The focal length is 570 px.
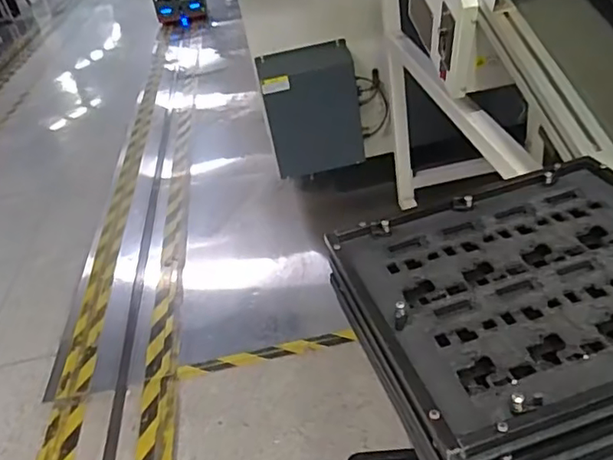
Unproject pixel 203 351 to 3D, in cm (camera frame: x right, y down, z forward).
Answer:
(-28.4, 33.5, 157.4)

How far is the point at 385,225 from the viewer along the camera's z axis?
22.13 inches

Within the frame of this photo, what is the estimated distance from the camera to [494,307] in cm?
46.0

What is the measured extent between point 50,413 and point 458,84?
1.27m

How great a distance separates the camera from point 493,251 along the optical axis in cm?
51.6

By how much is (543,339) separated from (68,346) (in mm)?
1534

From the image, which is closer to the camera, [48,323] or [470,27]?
[470,27]

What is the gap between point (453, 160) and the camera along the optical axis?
5.306 ft

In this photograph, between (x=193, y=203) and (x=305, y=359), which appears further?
(x=193, y=203)

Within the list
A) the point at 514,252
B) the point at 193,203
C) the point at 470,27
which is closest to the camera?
the point at 514,252

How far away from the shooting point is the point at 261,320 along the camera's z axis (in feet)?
5.31

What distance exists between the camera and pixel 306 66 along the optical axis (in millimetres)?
1805

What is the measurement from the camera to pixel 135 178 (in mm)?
2516

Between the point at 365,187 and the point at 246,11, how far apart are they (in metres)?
0.71

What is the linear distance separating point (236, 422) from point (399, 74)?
0.97 m

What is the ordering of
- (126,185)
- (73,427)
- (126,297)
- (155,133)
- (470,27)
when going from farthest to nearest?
1. (155,133)
2. (126,185)
3. (126,297)
4. (73,427)
5. (470,27)

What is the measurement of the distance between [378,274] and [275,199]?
1.60m

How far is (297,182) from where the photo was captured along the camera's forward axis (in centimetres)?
214.9

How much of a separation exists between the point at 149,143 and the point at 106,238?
2.481 feet

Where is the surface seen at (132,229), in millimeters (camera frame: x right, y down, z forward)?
(-651, -1, 2146)

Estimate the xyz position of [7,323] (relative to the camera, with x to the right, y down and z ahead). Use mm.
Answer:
(-939, 292, 1792)

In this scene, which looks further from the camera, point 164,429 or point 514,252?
point 164,429

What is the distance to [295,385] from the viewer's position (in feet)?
4.59
